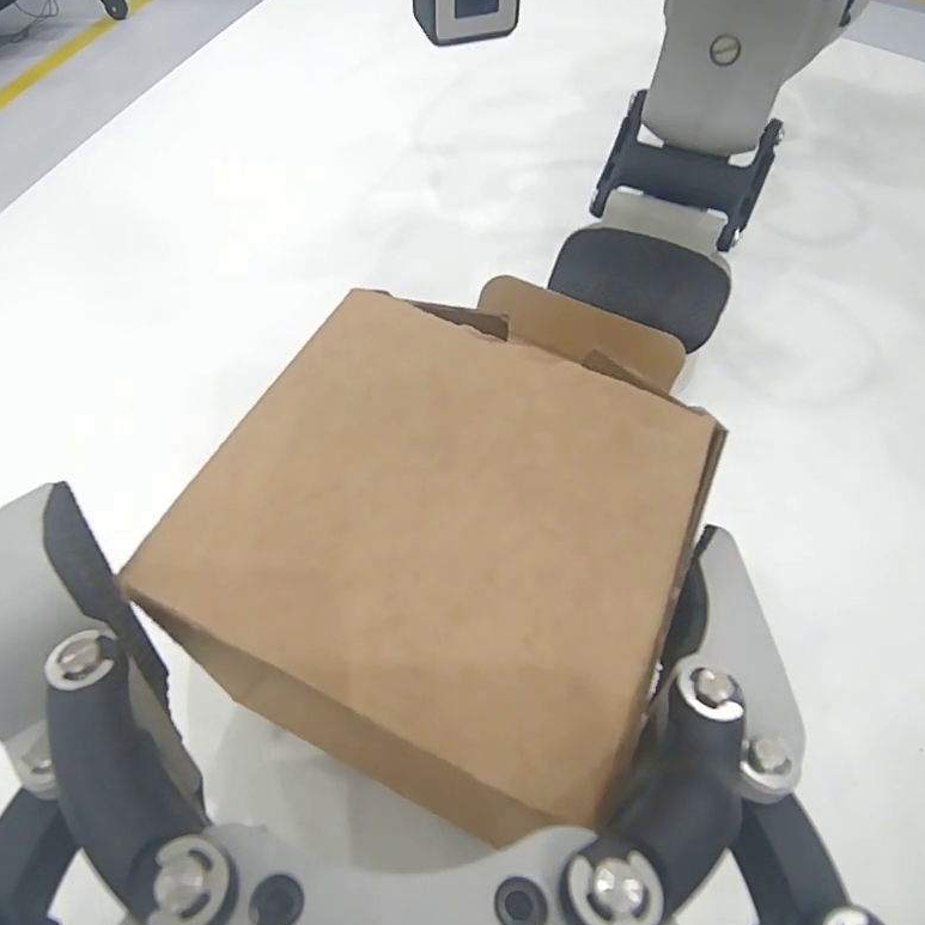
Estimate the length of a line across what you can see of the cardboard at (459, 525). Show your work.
Physical span ≈ 8.1 cm
Opposite edges: (250, 410), (662, 637)
Span in pixels = √((662 − 250)² + (637 − 410)²) = 470 px
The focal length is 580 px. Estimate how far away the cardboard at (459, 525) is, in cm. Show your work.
Depth = focal length × physical span ÷ span in pixels = 580 × 8.1 ÷ 470 = 10.0 cm
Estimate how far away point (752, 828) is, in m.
0.08
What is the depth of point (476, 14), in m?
0.20
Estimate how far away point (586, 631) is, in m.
0.09
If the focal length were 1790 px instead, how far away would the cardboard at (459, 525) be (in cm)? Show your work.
Depth = focal length × physical span ÷ span in pixels = 1790 × 8.1 ÷ 470 = 30.8 cm
